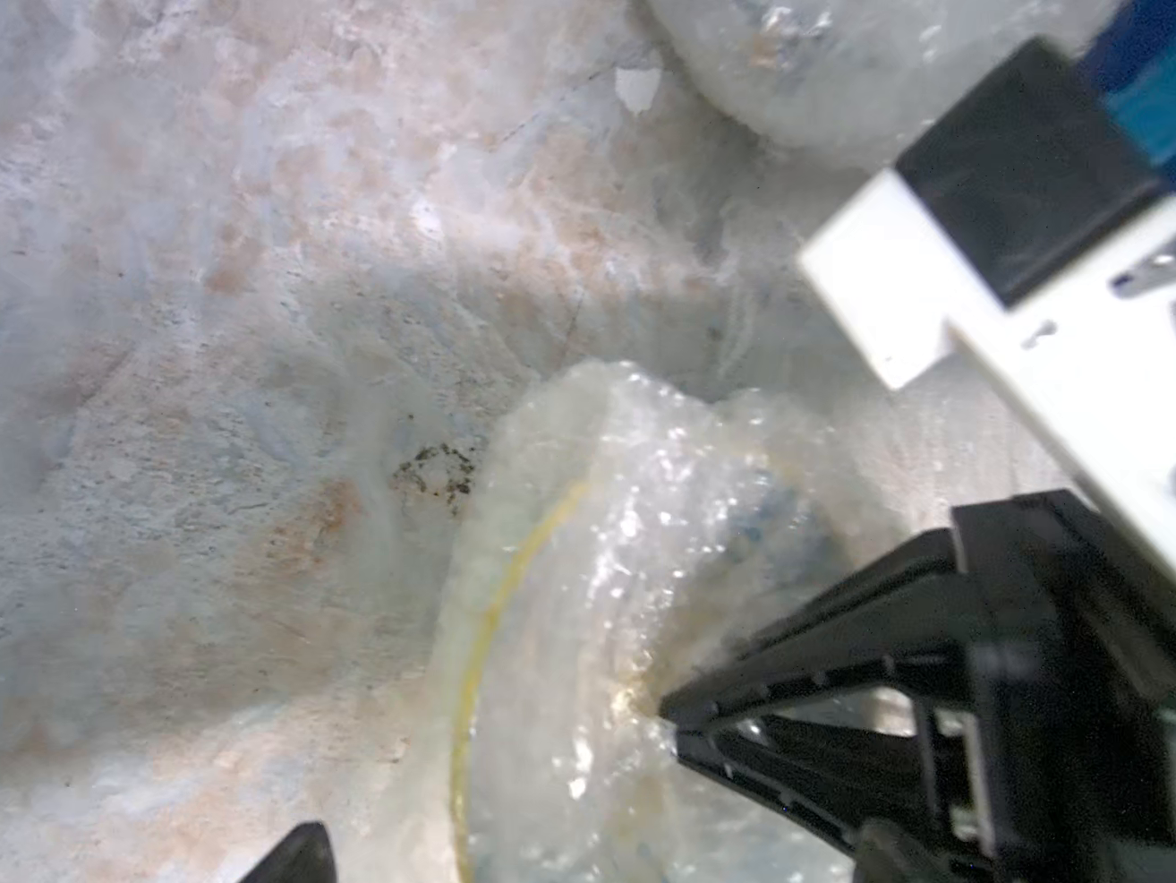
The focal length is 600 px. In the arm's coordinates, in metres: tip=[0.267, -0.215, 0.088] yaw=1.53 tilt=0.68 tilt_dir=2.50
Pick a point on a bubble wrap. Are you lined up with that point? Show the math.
Bubble wrap: at (833, 48)
Where the gripper would land if lowered straight down: (474, 710)
Offset right in the image: about 0.073 m
Offset up in the image: about 0.161 m
Image right, in the arm's axes = (cos(yaw), sin(yaw)) = (cos(1.53), sin(1.53)) = (0.041, 0.999)
Image up, in the arm's axes = (-sin(yaw), cos(yaw)) = (-0.999, 0.041)
Move = offset right * image right + offset up * image up = 0.073 * (0.041, 0.999) + 0.161 * (-0.999, 0.041) = (-0.158, 0.080) m
New position = tip + move = (0.267, -0.215) + (-0.158, 0.080) = (0.109, -0.135) m
Distance to move = sqrt((-0.158)^2 + 0.080^2) = 0.177 m
Lined up (within 0.02 m)? 0.177 >= 0.02, so no
